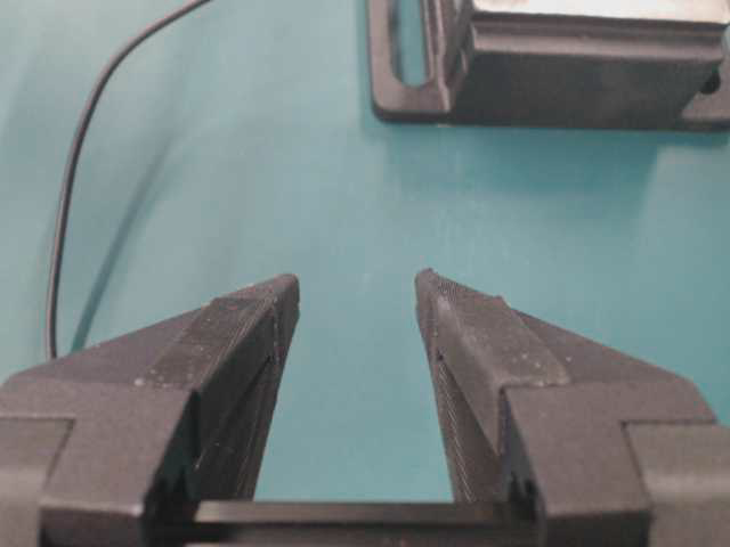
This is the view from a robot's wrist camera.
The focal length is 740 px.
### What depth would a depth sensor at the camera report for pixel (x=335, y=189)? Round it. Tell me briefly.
About 12 inches from the camera.

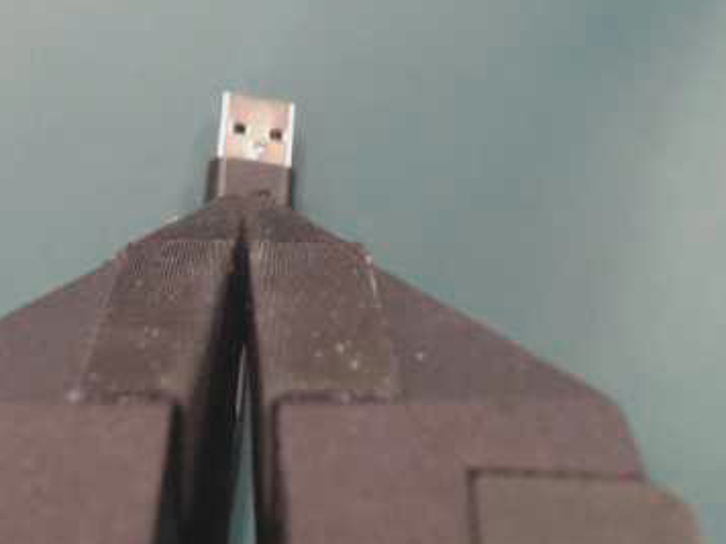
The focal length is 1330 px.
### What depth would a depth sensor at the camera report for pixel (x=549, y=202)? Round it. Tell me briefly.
About 8 inches from the camera.

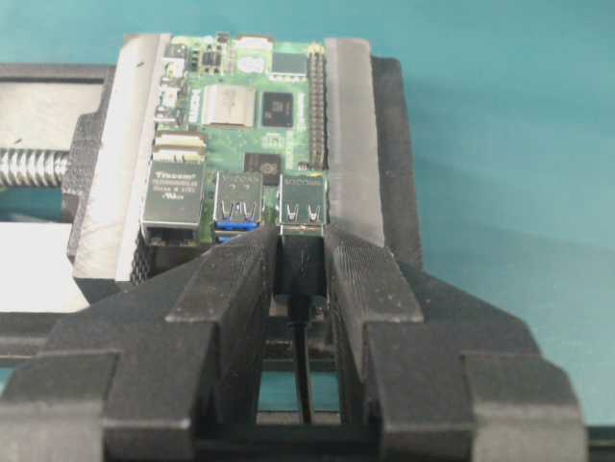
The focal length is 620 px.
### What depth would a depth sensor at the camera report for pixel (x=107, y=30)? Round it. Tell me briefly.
About 12 inches from the camera.

